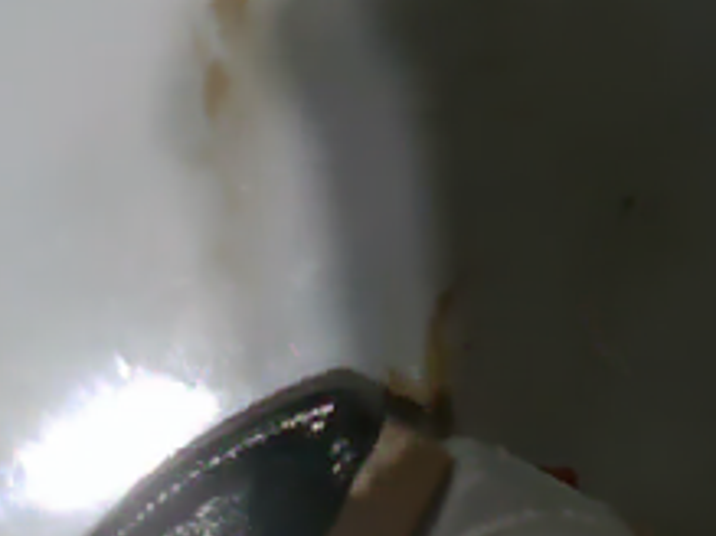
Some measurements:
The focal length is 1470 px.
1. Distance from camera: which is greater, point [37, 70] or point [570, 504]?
Point [37, 70] is farther.
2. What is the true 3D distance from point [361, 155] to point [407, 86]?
They're about 1.7cm apart.
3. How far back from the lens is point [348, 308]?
Roughly 30.3cm.
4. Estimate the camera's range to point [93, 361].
I'd estimate 30.0cm.
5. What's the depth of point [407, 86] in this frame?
30.4cm or so.
